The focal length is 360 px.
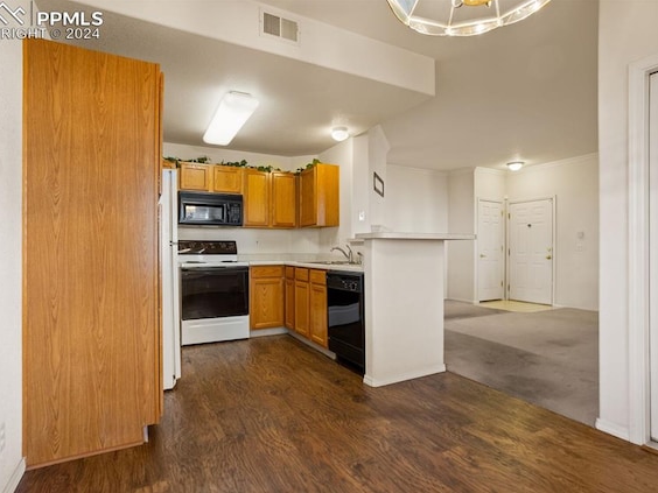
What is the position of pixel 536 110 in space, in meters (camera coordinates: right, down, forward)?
(2.47, -1.63, 4.33)

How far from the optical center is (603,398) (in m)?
2.16

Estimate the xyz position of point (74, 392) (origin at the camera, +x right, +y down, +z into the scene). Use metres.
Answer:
(-1.33, 0.76, 1.91)

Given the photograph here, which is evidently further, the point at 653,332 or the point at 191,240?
the point at 191,240

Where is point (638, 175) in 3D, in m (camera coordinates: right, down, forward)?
(1.70, -0.39, 2.00)

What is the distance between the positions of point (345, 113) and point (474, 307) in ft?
14.9

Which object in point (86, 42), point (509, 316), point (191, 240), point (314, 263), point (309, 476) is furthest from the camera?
point (509, 316)

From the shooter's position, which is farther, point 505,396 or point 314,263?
point 314,263

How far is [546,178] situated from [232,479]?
7313 mm

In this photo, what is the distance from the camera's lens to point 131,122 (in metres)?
2.05

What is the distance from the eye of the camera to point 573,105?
13.7 feet

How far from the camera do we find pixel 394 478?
1.73 meters

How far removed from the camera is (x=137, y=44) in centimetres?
249

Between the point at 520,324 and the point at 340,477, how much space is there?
4278 mm

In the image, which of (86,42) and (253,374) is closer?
(86,42)

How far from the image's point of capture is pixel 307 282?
13.2 feet

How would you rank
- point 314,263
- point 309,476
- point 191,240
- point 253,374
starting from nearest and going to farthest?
point 309,476
point 253,374
point 314,263
point 191,240

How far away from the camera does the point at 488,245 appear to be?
24.3ft

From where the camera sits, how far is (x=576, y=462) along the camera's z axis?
185cm

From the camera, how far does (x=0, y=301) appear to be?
157 centimetres

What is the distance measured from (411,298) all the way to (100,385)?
228 centimetres

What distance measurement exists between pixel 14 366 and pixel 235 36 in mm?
2297

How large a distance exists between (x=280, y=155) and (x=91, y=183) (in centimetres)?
376
